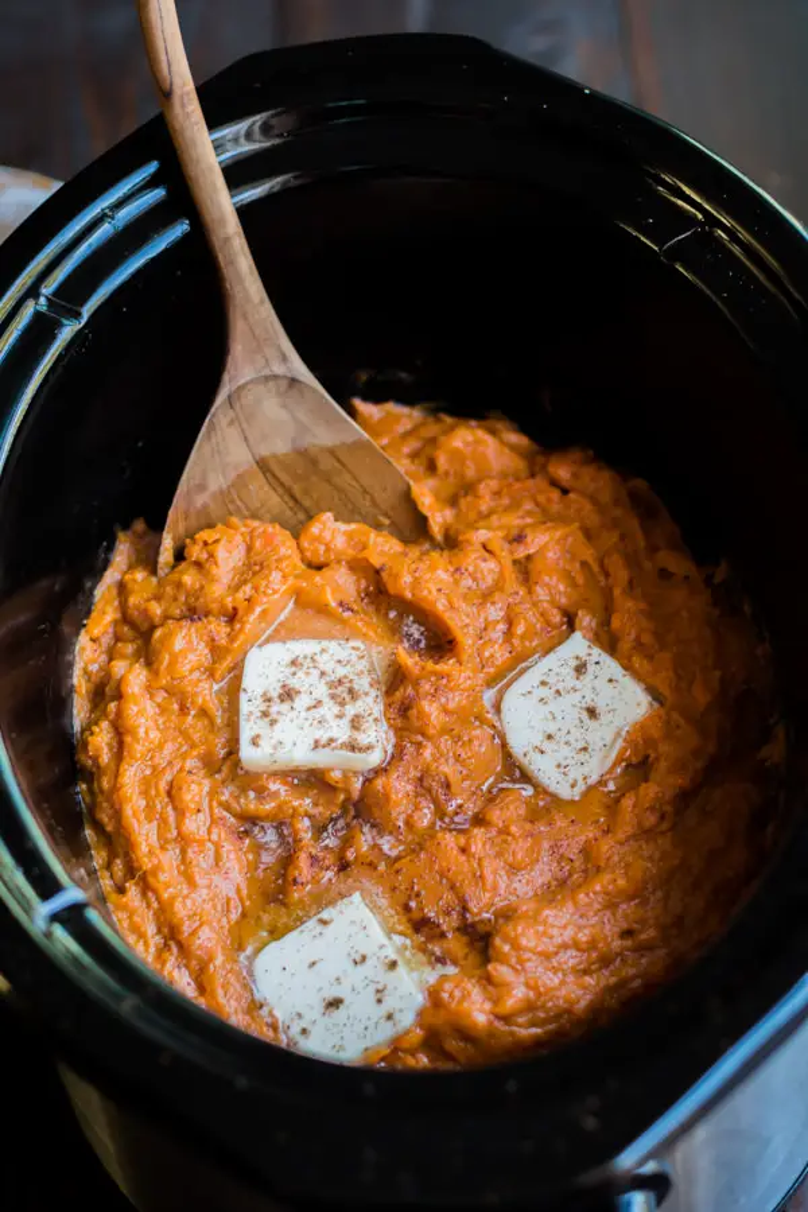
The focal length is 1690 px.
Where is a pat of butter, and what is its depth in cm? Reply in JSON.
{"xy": [571, 717], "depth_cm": 41.0}
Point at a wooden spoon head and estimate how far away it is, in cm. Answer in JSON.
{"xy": [286, 465], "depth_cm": 43.3}
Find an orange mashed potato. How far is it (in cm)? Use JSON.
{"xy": [447, 764], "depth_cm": 40.5}
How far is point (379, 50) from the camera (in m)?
0.408
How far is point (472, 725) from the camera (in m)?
0.411
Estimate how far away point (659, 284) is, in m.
0.400
